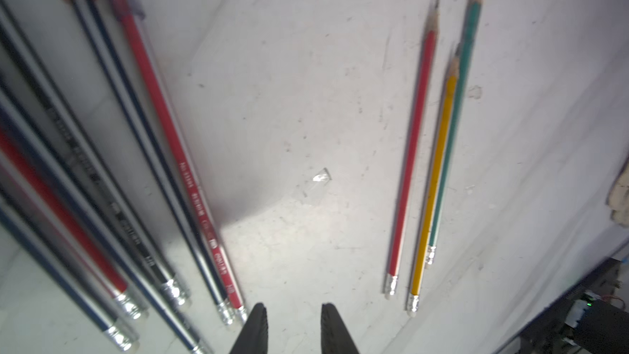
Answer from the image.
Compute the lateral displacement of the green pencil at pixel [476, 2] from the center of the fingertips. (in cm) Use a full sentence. To line the gripper up with the green pencil at pixel [476, 2], it needs to move 11.0 cm to the right.
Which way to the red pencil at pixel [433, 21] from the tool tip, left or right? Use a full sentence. Compared with the jaws, the red pencil at pixel [433, 21] is off to the right.
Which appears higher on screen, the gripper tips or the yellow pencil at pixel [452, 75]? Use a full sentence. The yellow pencil at pixel [452, 75] is higher in the picture.
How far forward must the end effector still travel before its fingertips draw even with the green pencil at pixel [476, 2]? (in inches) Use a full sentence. In the gripper's forward direction, the gap from the tips to the green pencil at pixel [476, 2] measures 4.6 in.
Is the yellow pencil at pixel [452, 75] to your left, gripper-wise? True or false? False
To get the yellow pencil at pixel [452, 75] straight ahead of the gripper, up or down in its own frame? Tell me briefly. It's up.
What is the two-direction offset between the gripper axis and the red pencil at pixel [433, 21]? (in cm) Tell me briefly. Shift 8.1 cm to the right and 10.3 cm up.
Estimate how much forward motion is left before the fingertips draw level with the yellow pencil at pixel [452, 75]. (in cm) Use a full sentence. The gripper's remaining advance to be level with the yellow pencil at pixel [452, 75] is 10.5 cm.
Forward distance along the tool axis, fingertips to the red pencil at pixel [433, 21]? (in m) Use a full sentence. Projected onto the approach axis, the distance from the fingertips to the red pencil at pixel [433, 21] comes to 0.107 m.
